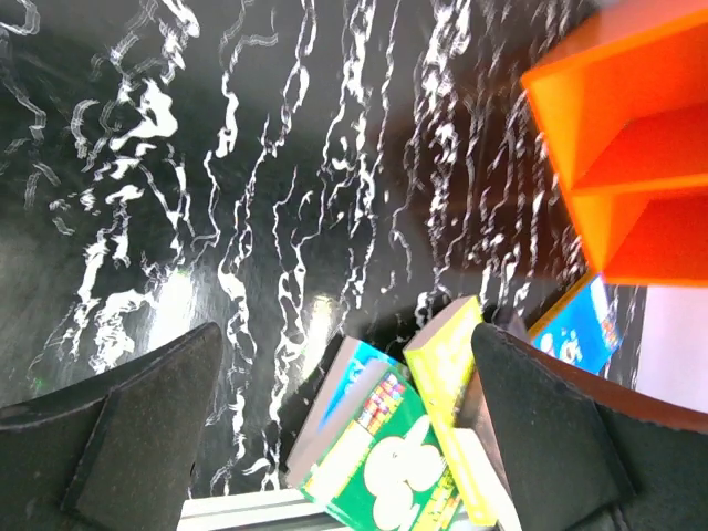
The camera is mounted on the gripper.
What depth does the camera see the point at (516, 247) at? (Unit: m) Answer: 0.570 metres.
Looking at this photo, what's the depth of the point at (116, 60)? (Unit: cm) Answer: Maybe 30.2 centimetres.
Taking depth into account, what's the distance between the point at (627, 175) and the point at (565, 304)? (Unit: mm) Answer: ~194 millimetres
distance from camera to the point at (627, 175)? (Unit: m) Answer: It's roughly 0.579 metres from the lens.
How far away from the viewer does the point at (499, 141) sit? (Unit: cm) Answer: Depth: 54.3 centimetres.
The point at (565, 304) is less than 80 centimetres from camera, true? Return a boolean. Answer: True
